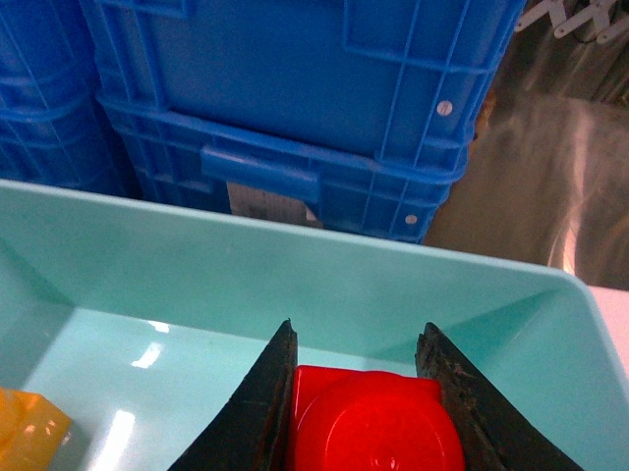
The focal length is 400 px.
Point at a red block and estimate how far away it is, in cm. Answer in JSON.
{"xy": [372, 422], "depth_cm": 6.7}
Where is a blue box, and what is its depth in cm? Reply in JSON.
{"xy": [295, 88], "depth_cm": 28.5}
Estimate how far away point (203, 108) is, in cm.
31.7
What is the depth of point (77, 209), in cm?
18.9
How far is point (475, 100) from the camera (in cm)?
26.6
